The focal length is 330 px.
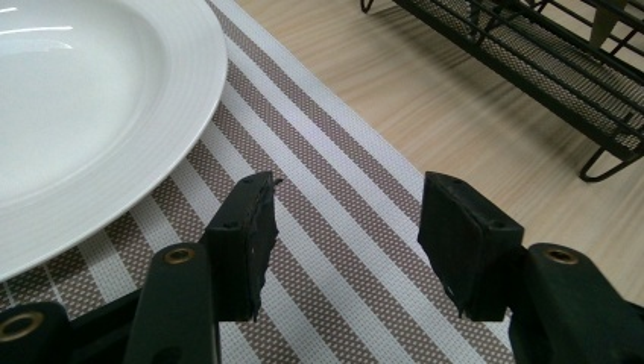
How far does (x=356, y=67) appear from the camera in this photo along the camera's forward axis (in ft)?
0.713

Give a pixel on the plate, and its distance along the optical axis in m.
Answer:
(84,99), 0.168 m

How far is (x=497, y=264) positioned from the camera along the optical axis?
0.232 feet

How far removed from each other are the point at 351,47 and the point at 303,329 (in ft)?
0.602

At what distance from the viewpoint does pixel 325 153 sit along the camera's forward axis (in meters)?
0.175

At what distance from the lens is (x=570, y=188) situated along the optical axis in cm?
18.5

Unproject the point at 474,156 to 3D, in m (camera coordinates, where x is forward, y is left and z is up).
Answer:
(0.189, -0.087, 0.015)

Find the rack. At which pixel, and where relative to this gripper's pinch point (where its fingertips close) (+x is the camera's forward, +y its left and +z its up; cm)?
[532, 61], offset (7.4, -11.1, 7.7)

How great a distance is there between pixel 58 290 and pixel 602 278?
0.544 ft

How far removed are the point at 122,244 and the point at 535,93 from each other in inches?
8.78

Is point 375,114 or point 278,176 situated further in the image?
point 375,114

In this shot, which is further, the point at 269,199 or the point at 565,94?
the point at 565,94

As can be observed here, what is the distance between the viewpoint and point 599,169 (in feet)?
0.641

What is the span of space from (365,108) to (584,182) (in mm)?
133

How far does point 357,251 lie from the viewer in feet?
0.486

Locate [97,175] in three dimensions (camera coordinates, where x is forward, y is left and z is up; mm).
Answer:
(122, 83, 3)

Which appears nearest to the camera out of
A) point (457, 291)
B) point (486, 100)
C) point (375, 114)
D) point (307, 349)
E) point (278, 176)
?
point (457, 291)

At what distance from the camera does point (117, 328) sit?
62 mm

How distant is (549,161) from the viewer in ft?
0.638
